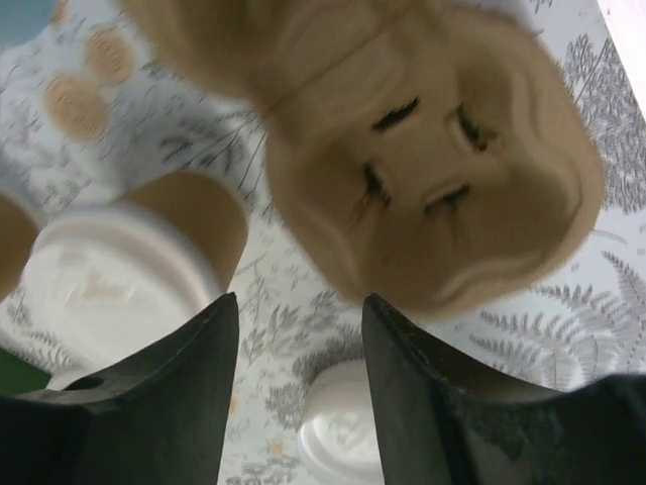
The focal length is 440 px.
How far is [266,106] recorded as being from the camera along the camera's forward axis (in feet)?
0.499

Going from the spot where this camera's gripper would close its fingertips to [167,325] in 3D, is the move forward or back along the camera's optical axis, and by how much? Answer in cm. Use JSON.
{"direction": "forward", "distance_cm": 3.1}

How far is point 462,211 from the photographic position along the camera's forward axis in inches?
7.45

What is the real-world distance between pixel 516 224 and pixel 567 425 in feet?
0.461

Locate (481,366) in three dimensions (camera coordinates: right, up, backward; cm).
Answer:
(3.1, -2.4, -8.7)

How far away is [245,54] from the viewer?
0.146m

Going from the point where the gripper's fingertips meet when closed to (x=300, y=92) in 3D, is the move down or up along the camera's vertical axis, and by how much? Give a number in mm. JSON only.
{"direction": "up", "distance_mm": 71}

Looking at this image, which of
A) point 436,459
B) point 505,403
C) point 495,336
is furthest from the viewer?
point 495,336

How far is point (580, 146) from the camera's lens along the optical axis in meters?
0.143

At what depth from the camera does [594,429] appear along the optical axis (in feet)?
0.120

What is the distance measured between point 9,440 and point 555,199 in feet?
0.533

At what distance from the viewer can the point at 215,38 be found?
14.7cm

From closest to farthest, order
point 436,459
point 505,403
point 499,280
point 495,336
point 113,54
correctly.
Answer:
point 505,403
point 436,459
point 499,280
point 113,54
point 495,336

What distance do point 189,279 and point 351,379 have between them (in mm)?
144

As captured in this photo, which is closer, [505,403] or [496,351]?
[505,403]

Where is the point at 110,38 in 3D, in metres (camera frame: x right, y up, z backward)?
(-0.112, 0.108, -0.225)

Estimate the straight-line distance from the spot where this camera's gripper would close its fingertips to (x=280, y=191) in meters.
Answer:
0.044

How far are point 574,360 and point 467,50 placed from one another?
22.0 centimetres

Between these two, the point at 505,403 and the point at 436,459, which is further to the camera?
the point at 436,459

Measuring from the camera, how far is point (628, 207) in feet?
0.737

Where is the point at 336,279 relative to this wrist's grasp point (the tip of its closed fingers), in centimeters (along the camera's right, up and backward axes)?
(1.4, 0.5, -3.2)

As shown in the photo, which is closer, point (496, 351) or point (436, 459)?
point (436, 459)

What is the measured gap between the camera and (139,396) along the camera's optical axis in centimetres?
6.4

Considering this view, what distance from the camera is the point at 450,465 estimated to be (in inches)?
2.39

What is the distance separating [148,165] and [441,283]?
183 millimetres

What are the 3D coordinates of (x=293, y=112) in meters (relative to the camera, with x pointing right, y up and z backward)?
(-0.011, 0.045, -0.153)

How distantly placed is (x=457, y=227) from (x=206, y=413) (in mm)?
132
